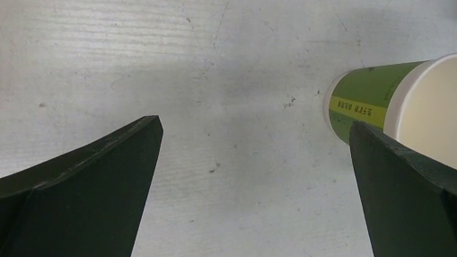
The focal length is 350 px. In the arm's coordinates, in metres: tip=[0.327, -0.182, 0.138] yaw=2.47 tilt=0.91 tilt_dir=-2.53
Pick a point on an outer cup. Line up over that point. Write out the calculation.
Outer cup: at (445, 107)
Spot straight below the gripper: (204, 104)
Offset right in the image ≈ 0.152 m
Offset up in the image ≈ 0.001 m
Image right, in the arm's axes = (cos(yaw), sin(yaw)) = (cos(2.47), sin(2.47)) = (-0.783, 0.622)
Image up, in the arm's axes = (-sin(yaw), cos(yaw)) = (-0.622, -0.783)
Move = offset right × image right + offset up × image up = 0.152 × (-0.783, 0.622) + 0.001 × (-0.622, -0.783) = (-0.120, 0.094) m
Goal = tip + move = (0.327, -0.182) + (-0.120, 0.094) = (0.207, -0.088) m
Length of the move = √((-0.120)² + 0.094²) = 0.152 m
Already lined up (within 0.02 m)? 0.152 ≥ 0.02, so no
